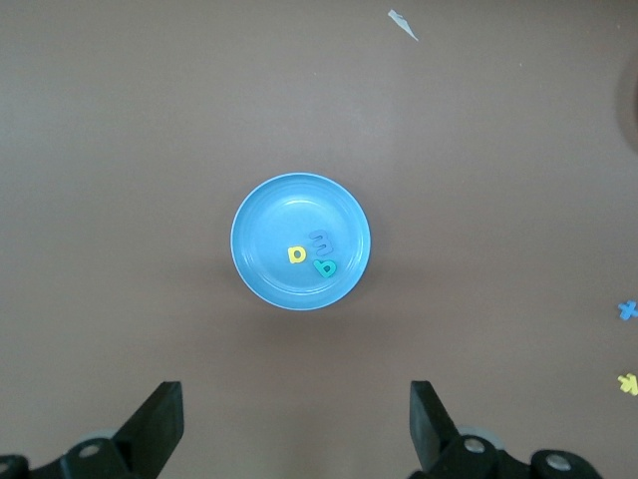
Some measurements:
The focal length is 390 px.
Cam view up-or-down from the tool axis for the blue plate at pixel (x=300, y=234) - up
range to the blue plate - 56.3 cm
